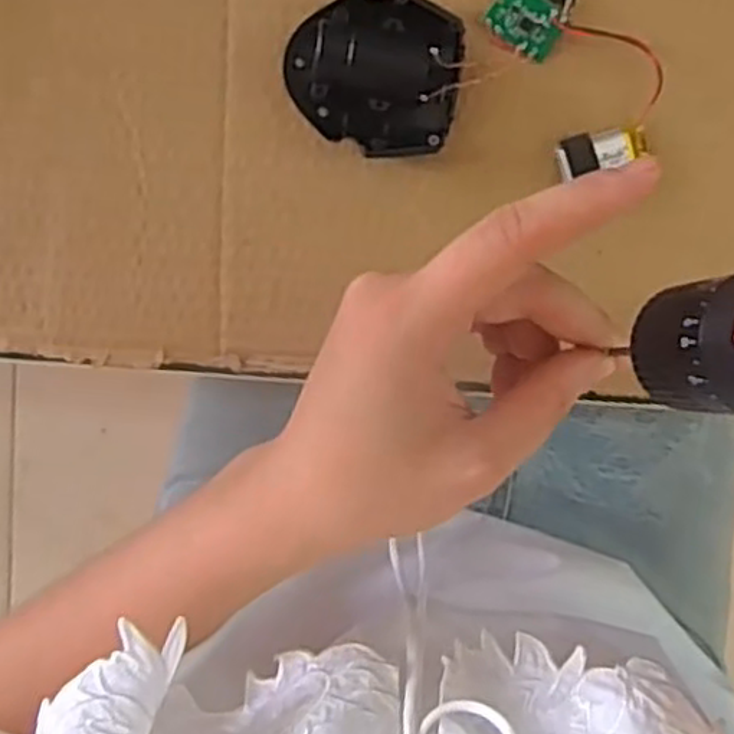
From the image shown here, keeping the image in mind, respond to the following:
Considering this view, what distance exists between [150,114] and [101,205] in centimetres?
3.7

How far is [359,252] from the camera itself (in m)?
0.34

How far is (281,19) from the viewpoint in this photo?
32.9cm

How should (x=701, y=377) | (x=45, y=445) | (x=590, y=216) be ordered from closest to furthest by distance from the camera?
(x=701, y=377) < (x=590, y=216) < (x=45, y=445)

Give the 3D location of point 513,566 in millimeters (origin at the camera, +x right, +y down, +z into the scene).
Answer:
(64, 87, 402)

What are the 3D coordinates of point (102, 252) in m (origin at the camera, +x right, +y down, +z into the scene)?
(-0.098, -0.042, 0.344)

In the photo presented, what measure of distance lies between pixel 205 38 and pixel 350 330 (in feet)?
0.45

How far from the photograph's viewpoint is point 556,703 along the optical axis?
0.31m

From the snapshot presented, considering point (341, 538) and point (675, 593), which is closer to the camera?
point (341, 538)

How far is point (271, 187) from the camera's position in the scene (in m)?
0.34

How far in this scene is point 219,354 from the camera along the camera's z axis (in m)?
0.35

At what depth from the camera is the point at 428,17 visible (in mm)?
316

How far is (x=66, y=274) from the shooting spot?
1.132ft

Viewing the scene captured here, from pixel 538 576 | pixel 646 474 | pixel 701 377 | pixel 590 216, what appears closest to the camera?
pixel 701 377

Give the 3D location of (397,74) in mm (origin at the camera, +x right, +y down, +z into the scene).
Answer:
(11, -99, 313)

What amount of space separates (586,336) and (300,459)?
9.4cm

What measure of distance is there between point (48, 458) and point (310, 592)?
870 millimetres

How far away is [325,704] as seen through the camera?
28.4cm

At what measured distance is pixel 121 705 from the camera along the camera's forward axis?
256 mm

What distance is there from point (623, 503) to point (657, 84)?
0.874 ft

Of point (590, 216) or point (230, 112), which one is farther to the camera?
point (230, 112)

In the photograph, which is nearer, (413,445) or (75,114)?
(413,445)

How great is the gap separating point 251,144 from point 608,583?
242 millimetres
